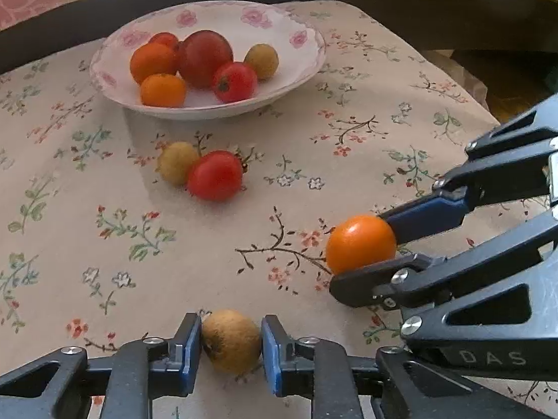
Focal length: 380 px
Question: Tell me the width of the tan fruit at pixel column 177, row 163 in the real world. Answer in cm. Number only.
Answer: 2.0

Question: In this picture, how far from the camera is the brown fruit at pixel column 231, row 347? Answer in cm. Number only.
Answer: 13.9

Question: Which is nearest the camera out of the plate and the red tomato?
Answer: red tomato

